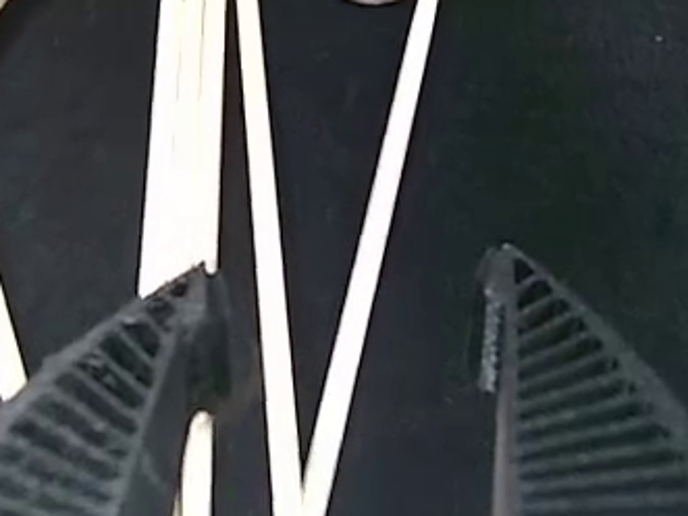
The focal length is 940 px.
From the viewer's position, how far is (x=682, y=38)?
26.0 centimetres

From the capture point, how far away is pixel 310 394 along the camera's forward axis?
8.21 inches

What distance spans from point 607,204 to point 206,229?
10.0 centimetres

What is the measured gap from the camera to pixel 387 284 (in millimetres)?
220

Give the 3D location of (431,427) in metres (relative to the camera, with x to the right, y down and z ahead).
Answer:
(0.019, 0.036, 0.212)

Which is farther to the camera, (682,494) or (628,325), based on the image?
(628,325)

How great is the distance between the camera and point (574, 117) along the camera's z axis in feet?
0.802

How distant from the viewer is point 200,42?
228mm

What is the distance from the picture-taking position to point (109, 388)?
109 mm

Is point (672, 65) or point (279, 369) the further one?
point (672, 65)

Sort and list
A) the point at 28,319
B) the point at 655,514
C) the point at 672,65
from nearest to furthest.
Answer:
the point at 655,514 → the point at 28,319 → the point at 672,65

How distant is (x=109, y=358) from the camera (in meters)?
0.113

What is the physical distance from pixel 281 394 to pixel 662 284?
3.81 inches

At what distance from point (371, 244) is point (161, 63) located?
0.221ft

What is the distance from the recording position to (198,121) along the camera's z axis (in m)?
0.222

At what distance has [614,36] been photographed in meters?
0.256

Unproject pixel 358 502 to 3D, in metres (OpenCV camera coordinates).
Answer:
(0.003, 0.050, 0.204)

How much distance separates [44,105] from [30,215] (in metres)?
0.028

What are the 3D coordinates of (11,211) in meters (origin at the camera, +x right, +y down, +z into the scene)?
(-0.074, -0.010, 0.207)

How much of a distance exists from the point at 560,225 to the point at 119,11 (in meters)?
0.121

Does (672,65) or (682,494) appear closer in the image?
(682,494)

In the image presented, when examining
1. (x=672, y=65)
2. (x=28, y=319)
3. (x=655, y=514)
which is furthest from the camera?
(x=672, y=65)

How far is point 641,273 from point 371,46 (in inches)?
3.41
